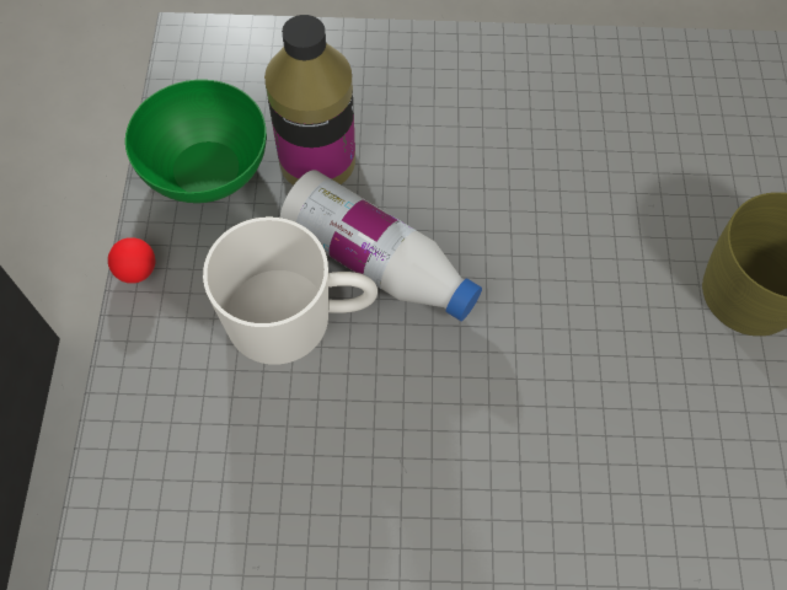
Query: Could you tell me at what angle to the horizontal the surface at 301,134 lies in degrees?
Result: about 90 deg
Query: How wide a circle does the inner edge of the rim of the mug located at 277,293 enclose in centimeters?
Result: about 8.1 cm
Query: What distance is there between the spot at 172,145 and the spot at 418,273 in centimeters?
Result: about 25.0 cm
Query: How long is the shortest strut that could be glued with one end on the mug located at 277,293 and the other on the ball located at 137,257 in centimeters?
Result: about 6.1 cm
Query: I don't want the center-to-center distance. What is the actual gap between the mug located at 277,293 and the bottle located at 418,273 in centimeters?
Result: about 1.2 cm
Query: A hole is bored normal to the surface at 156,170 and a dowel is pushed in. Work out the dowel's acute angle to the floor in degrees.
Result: about 42 deg
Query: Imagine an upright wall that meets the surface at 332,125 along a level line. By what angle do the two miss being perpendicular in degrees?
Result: about 90 deg
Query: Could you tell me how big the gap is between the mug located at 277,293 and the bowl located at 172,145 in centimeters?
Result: about 5.5 cm
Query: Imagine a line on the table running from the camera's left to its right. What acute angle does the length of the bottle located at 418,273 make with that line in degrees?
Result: about 35 deg
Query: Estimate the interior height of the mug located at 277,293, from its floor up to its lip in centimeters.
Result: about 7.0 cm
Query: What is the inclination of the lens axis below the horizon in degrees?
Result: about 64 deg
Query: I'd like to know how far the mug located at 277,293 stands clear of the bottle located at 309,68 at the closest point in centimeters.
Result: about 7.4 cm
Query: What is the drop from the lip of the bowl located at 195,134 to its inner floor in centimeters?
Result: about 4.6 cm
